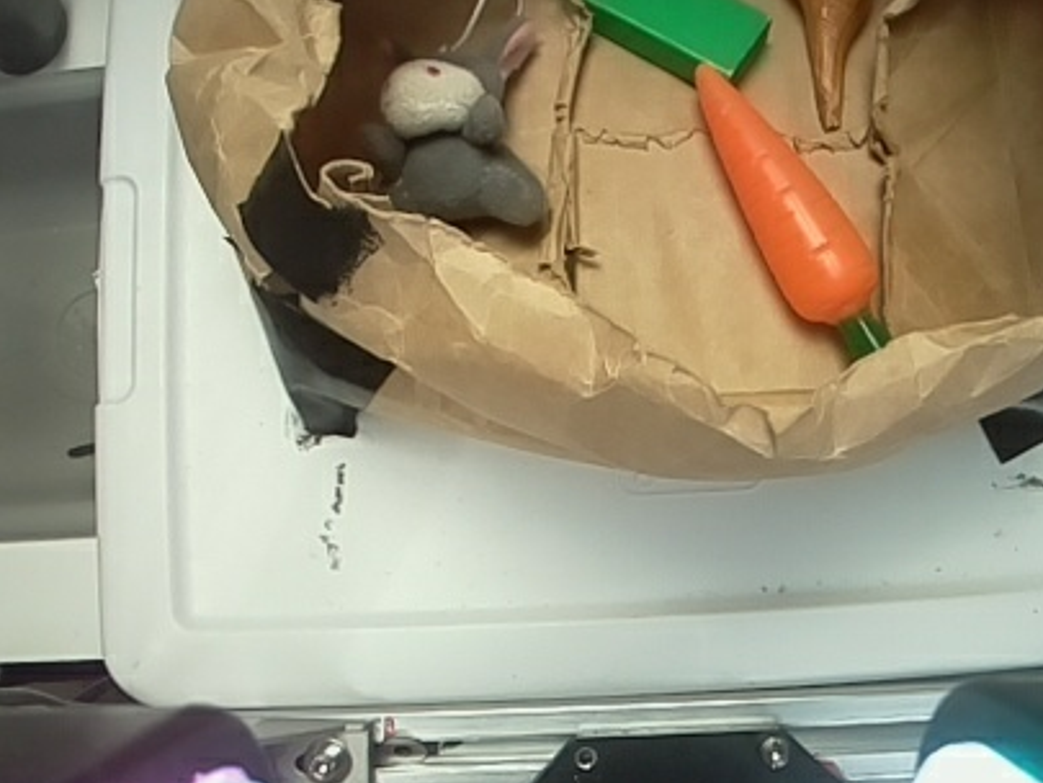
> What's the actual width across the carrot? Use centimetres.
2.6
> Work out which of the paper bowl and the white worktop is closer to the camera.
paper bowl
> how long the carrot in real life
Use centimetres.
9.8
